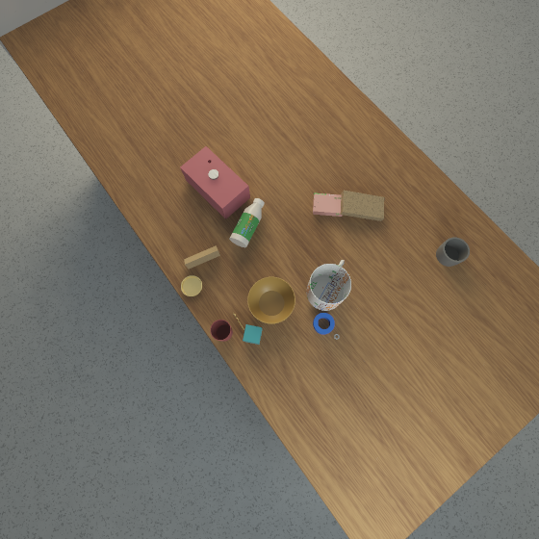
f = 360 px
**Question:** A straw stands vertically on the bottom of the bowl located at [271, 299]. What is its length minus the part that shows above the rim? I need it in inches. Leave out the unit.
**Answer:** 2

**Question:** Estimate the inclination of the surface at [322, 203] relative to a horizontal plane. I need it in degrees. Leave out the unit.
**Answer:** 0

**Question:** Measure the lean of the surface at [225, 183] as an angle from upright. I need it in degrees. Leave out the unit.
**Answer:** 90

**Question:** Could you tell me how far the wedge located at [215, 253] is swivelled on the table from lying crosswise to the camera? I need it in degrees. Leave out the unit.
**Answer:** 24

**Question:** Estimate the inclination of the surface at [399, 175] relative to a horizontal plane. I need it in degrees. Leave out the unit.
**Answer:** 0

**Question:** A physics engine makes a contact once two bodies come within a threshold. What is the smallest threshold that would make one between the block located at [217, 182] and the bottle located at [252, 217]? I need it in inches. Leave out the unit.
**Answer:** 1

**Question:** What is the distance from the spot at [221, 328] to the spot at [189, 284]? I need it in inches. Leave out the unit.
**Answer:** 6

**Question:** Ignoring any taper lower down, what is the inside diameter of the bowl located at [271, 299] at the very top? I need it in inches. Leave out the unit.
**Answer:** 5

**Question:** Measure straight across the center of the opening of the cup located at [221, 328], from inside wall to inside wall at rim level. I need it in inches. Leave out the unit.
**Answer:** 2

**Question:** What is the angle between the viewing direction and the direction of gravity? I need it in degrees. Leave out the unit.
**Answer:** 16

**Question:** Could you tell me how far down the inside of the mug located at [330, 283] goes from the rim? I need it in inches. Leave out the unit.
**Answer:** 4

